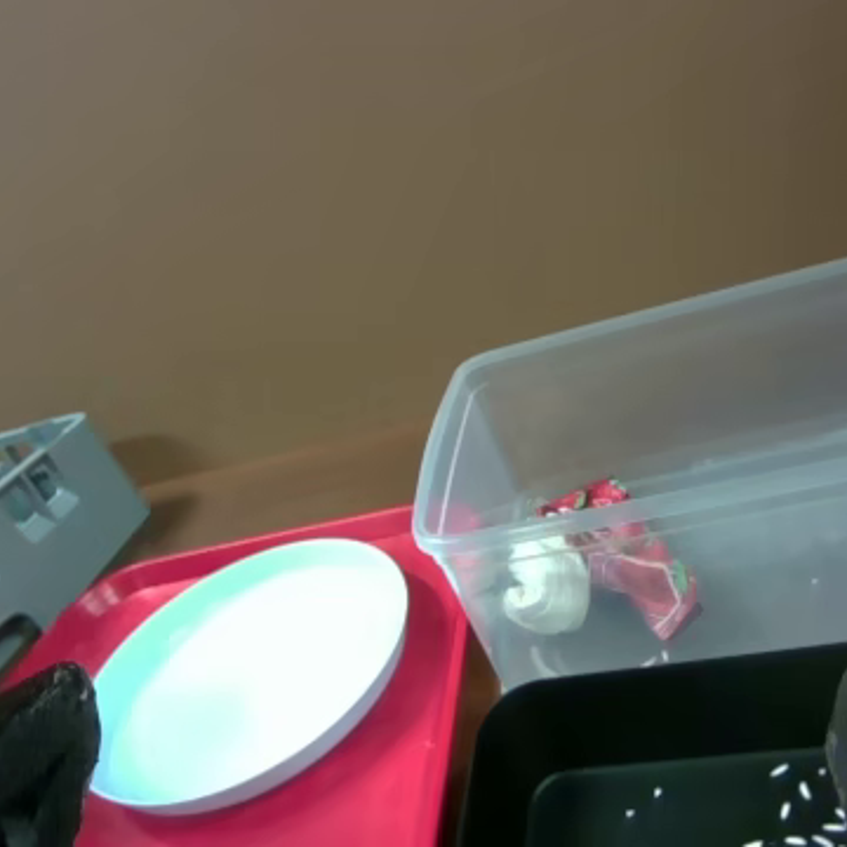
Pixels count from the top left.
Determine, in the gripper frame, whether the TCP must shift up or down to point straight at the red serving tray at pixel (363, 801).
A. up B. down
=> B. down
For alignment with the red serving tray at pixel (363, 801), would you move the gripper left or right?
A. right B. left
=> B. left
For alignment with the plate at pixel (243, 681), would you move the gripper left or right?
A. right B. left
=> B. left
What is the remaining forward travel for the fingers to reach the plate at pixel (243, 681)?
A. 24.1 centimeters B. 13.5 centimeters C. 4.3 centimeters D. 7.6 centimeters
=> A. 24.1 centimeters
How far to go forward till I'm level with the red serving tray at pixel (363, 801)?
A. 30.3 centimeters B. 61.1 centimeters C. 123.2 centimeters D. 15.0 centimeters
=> D. 15.0 centimeters
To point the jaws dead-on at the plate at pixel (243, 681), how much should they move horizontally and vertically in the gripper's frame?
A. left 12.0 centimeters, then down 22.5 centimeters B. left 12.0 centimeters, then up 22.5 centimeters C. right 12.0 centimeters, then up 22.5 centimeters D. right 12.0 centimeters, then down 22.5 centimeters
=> A. left 12.0 centimeters, then down 22.5 centimeters
